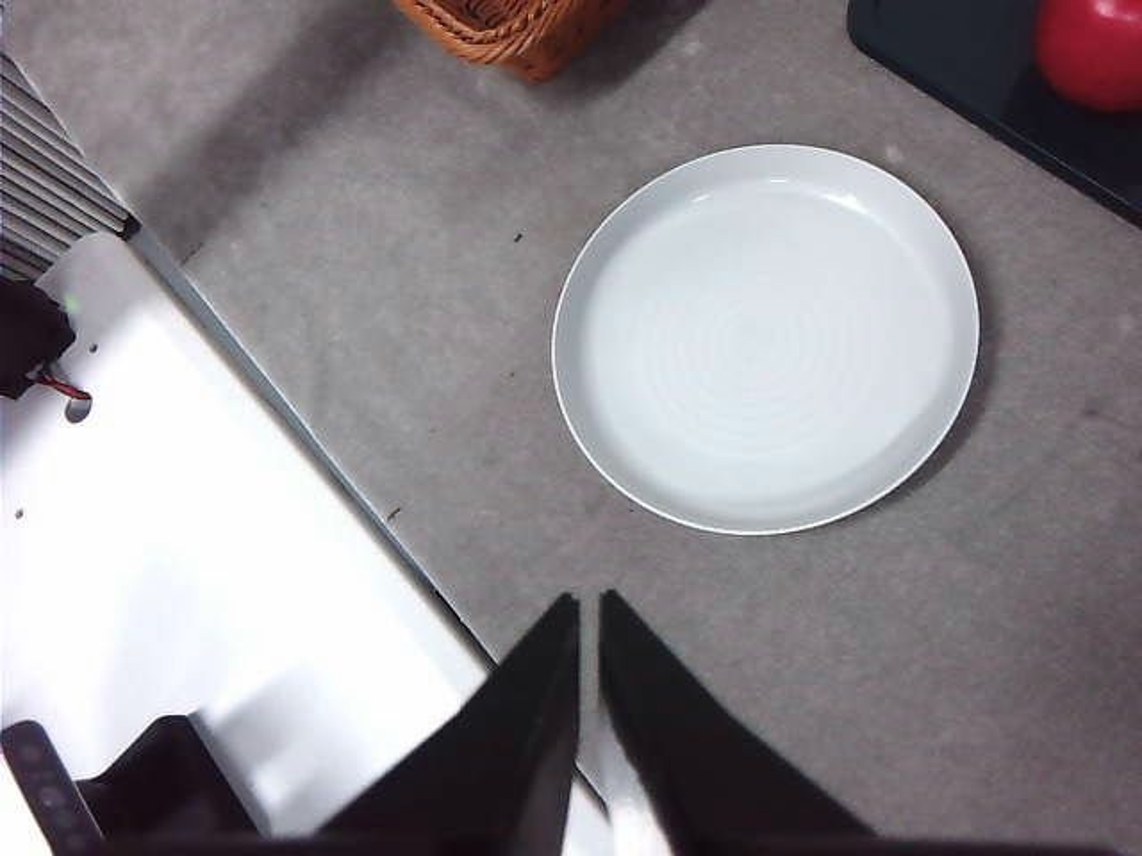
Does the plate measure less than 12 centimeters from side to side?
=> Nope
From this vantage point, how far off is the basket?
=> 39.1 centimeters
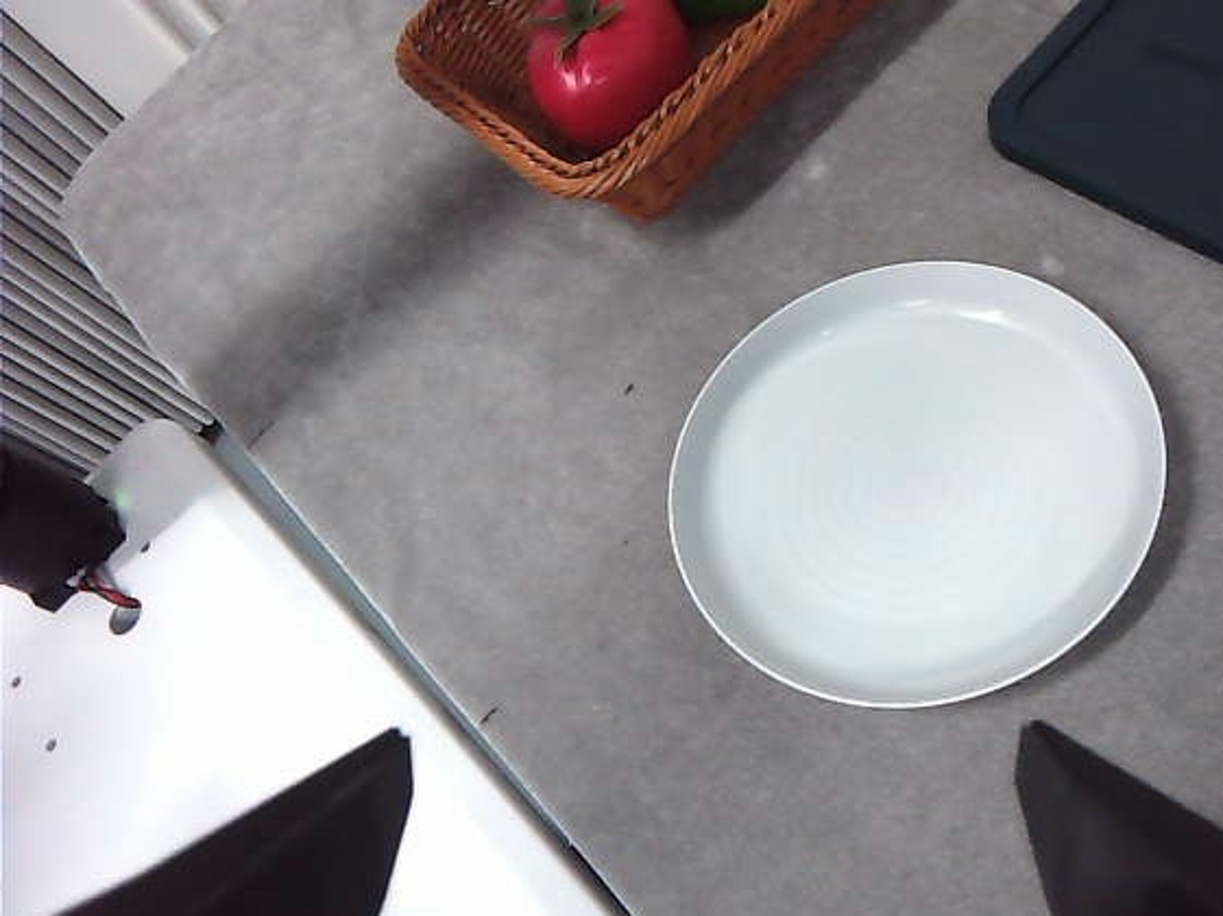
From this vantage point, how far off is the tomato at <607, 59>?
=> 46.8 centimeters
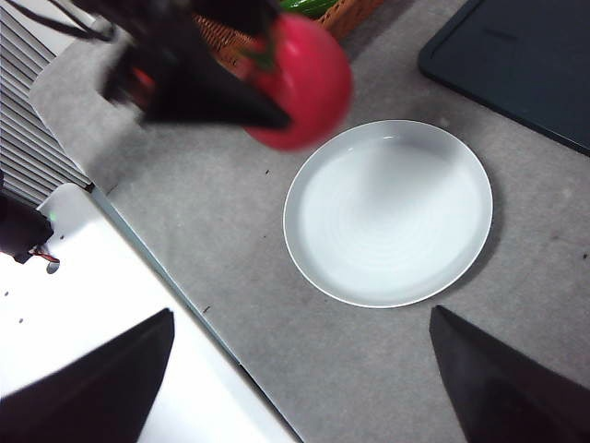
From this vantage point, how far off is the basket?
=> 45.7 centimeters
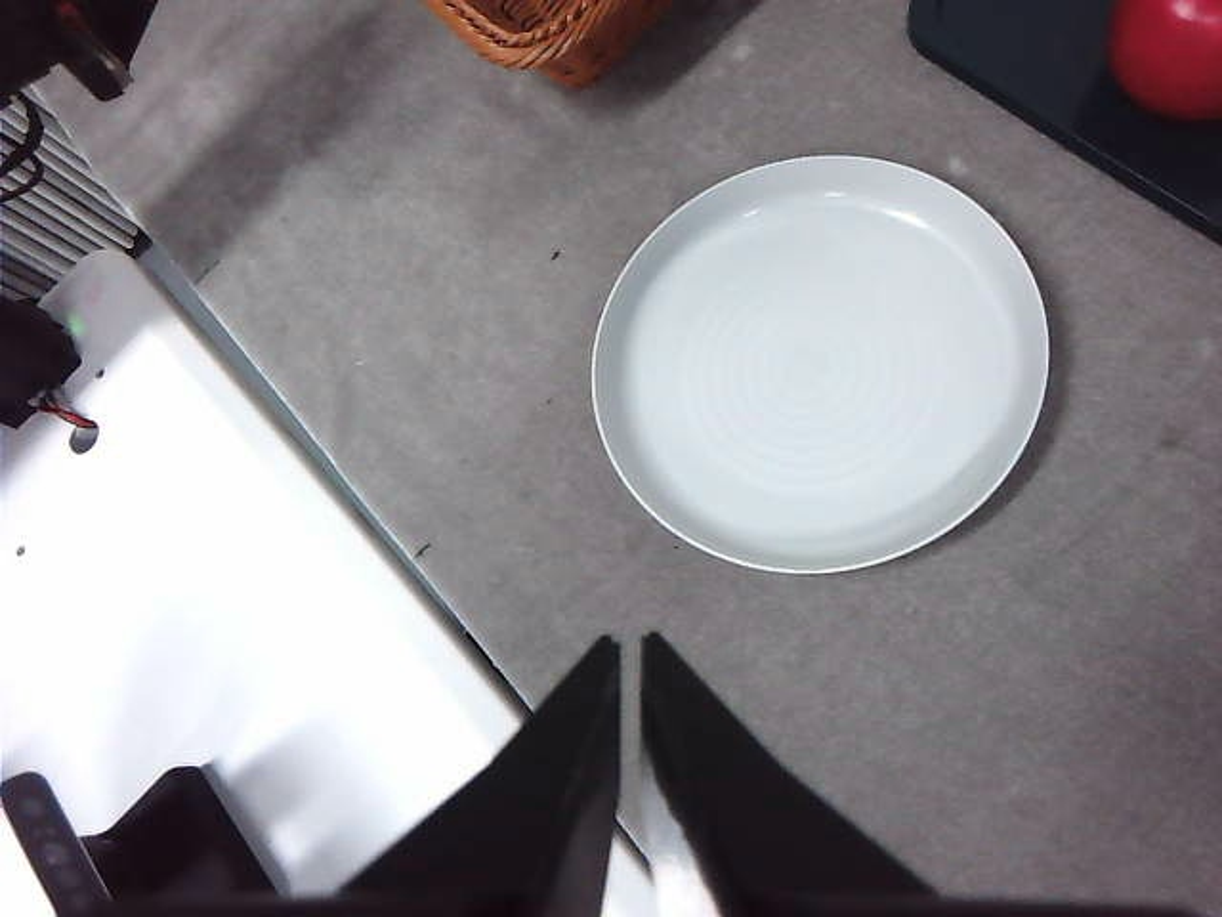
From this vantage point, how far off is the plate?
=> 37.4 centimeters
